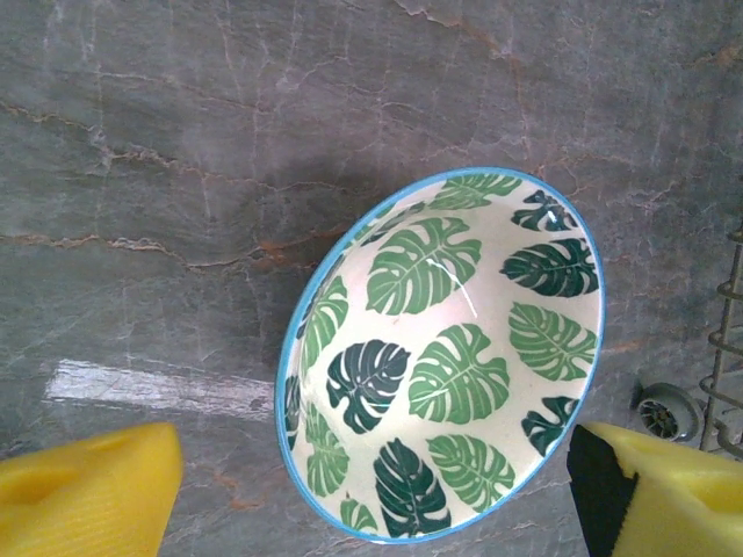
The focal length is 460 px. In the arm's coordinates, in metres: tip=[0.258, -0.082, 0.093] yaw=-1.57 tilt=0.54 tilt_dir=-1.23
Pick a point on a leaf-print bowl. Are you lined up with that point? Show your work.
Leaf-print bowl: at (442, 345)
Going straight down, the gripper lands at: (258, 322)
Gap right in the picture ≈ 0.072 m
Gap up in the picture ≈ -0.021 m
Picture right, in the arm's axes = (cos(yaw), sin(yaw)) = (cos(-1.57), sin(-1.57)) = (0.001, -1.000)
Picture up, in the arm's axes = (-sin(yaw), cos(yaw)) = (1.000, 0.001)
Move = gap right × picture right + gap up × picture up = 0.072 × (0.001, -1.000) + (-0.021) × (1.000, 0.001) = (-0.021, -0.072) m
Target = tip + move = (0.258, -0.082) + (-0.021, -0.072) = (0.237, -0.154) m
Length of the move = √((-0.021)² + (-0.072)²) = 0.075 m
Lined up (within 0.02 m)? 0.075 ≥ 0.02, so no
